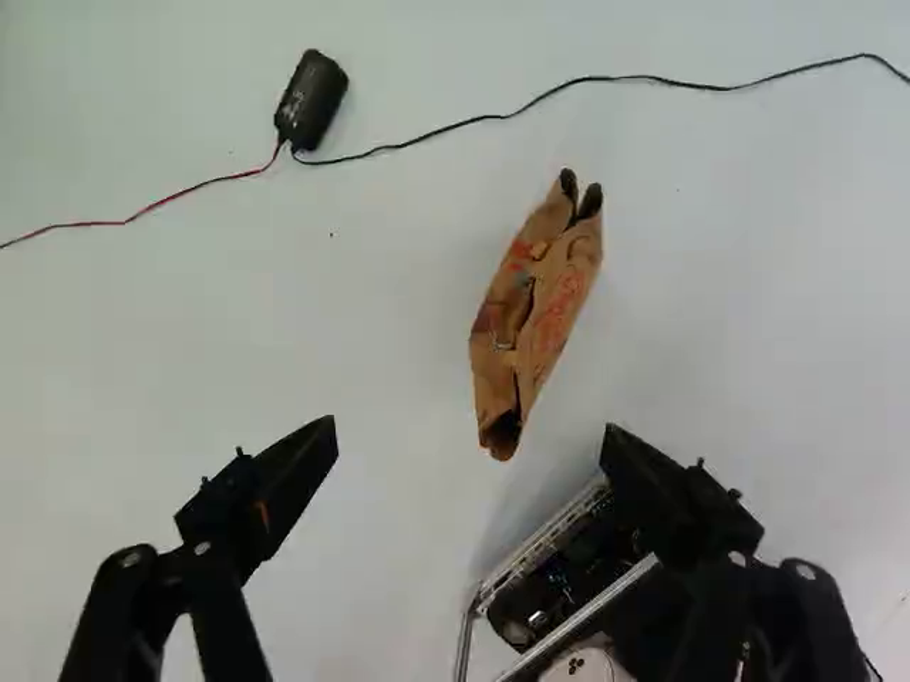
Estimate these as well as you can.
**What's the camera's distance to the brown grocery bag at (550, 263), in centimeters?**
44.4

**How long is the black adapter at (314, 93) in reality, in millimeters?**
179

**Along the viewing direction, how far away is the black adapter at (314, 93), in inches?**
27.3

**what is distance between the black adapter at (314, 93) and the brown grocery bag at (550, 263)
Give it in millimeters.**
642

